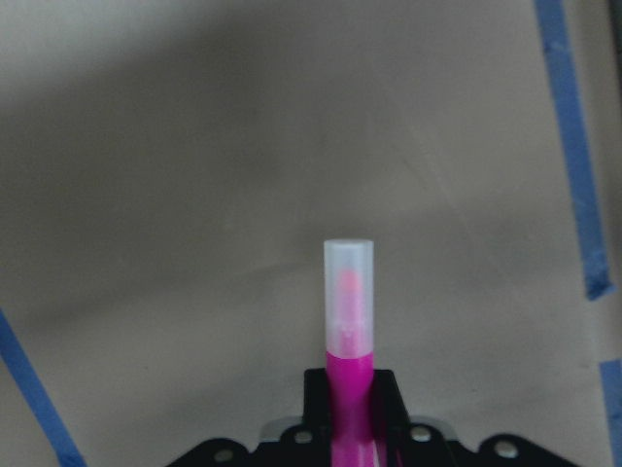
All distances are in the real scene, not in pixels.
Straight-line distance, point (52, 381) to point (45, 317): 2.7 cm.
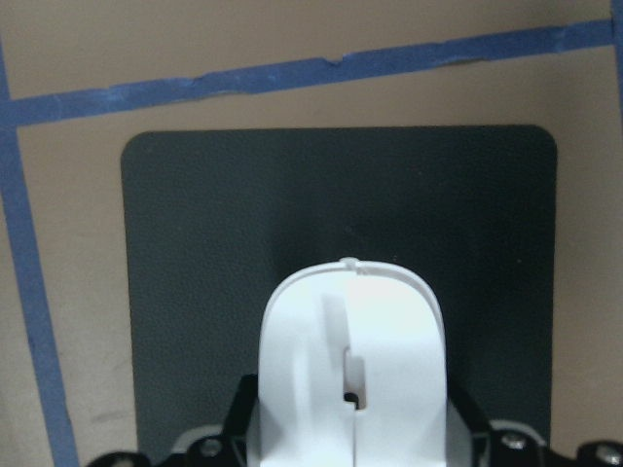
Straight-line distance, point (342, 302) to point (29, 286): 12.5 cm.
